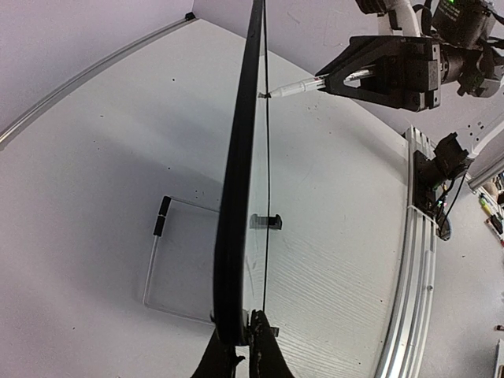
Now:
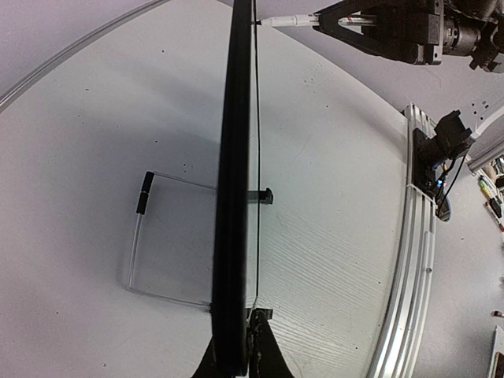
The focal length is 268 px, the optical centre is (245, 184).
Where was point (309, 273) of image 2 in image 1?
[314, 293]
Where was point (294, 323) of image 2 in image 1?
[300, 339]
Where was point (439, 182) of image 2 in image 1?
[440, 202]
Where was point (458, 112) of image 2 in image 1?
[455, 134]
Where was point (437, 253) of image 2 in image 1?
[438, 271]
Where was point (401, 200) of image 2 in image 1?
[402, 221]
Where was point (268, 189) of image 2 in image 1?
[277, 215]
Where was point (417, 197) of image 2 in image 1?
[418, 218]
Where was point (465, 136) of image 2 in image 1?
[463, 157]
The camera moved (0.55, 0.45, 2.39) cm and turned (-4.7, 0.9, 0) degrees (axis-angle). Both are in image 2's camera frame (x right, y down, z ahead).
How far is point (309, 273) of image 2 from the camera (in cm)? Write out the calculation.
Same point in image 1: (314, 293)
Lens distortion: too large to triangulate
Estimated depth: about 34.9 cm
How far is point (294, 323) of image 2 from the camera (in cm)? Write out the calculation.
Same point in image 1: (300, 339)
Lens distortion: too large to triangulate
Estimated depth: about 31.1 cm
